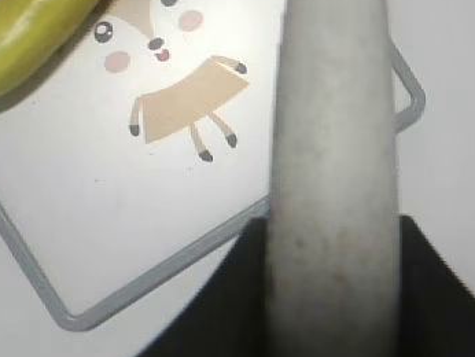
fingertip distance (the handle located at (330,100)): 42 millimetres
